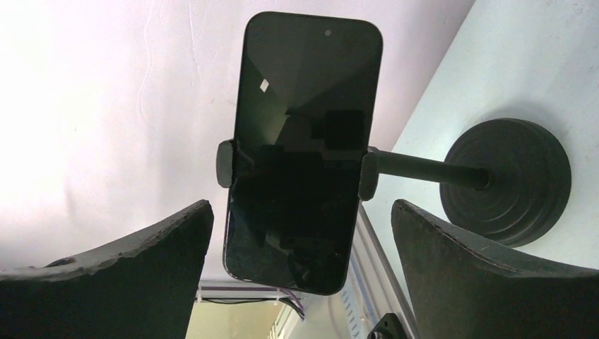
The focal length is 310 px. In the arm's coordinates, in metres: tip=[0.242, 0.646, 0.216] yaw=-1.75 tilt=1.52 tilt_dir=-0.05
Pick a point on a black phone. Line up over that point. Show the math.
Black phone: pixel (311, 58)
Spot straight below the gripper: (357, 214)
Gap right in the picture: about 0.036 m (measured in the arm's xy plane; from this camera angle, the point appears left of the landing spot)
Gap up in the picture: about 0.063 m
Picture right, in the arm's axes = (cos(yaw), sin(yaw)) = (cos(-1.75), sin(-1.75)) = (-0.178, -0.984)
Picture up, in the arm's axes = (-sin(yaw), cos(yaw)) = (0.984, -0.178)
Move = gap right * picture right + gap up * picture up = 0.036 * (-0.178, -0.984) + 0.063 * (0.984, -0.178) = (0.056, -0.047) m
Target = tip + move = (0.242, 0.646) + (0.056, -0.047) = (0.298, 0.599) m
Length of the move = sqrt(0.056^2 + (-0.047)^2) = 0.073 m
Lined up before moving (within 0.02 m)? 0.073 >= 0.02, so no
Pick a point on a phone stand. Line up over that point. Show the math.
Phone stand: pixel (502, 176)
Spot straight below the gripper: (357, 214)
Gap right in the picture: about -0.018 m (measured in the arm's xy plane; from this camera angle, the point appears right of the landing spot)
Gap up in the picture: about 0.062 m
Picture right, in the arm's axes = (cos(yaw), sin(yaw)) = (cos(-1.75), sin(-1.75)) = (-0.178, -0.984)
Picture up, in the arm's axes = (-sin(yaw), cos(yaw)) = (0.984, -0.178)
Move = gap right * picture right + gap up * picture up = -0.018 * (-0.178, -0.984) + 0.062 * (0.984, -0.178) = (0.064, 0.007) m
Target = tip + move = (0.242, 0.646) + (0.064, 0.007) = (0.306, 0.653) m
Length of the move = sqrt(0.064^2 + 0.007^2) = 0.064 m
Lined up before moving (within 0.02 m)? 0.064 >= 0.02, so no
